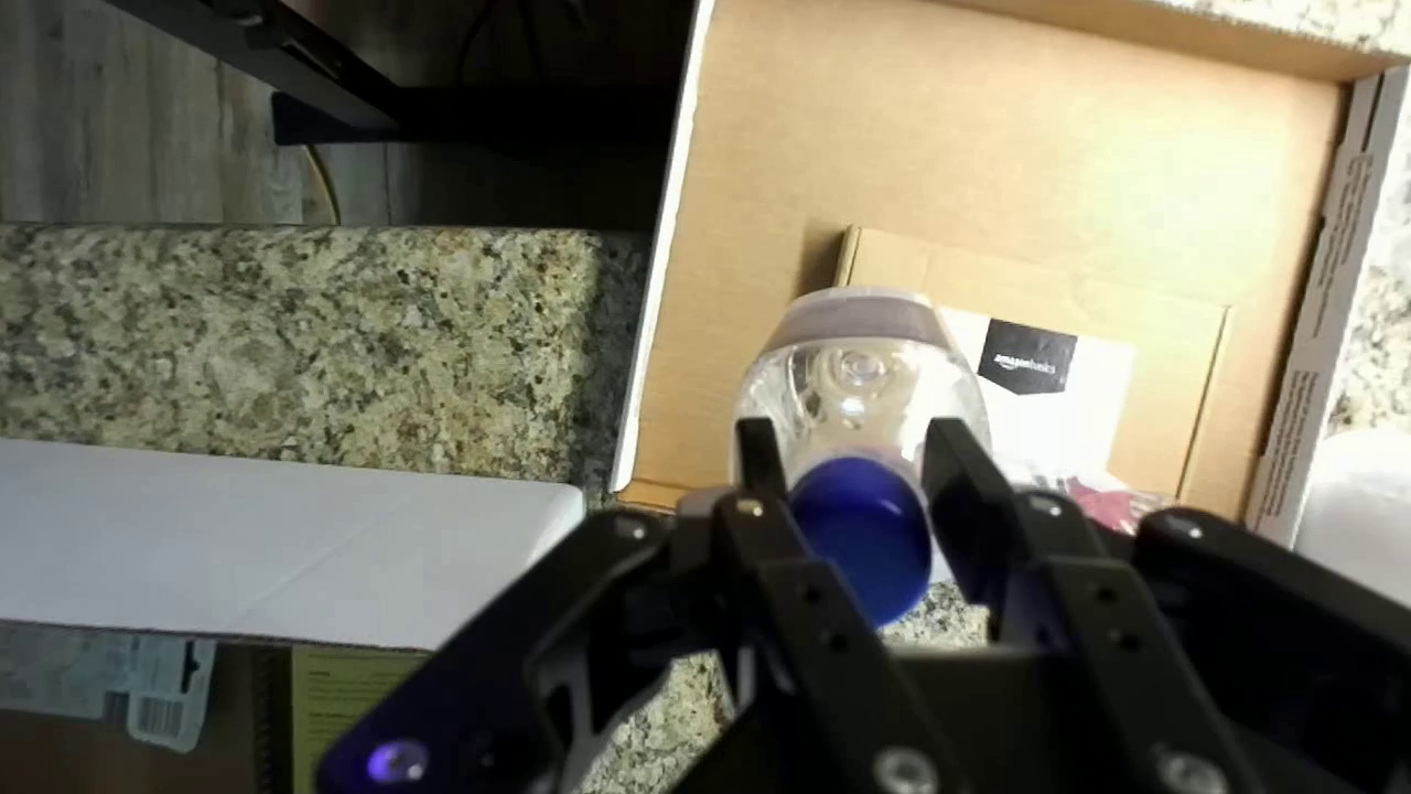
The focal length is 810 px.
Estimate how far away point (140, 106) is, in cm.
127.2
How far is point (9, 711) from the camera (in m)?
0.470
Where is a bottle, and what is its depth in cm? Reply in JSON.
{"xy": [860, 373], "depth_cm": 18.6}
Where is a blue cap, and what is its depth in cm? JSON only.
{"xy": [854, 505], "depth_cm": 15.2}
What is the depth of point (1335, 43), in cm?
45.3
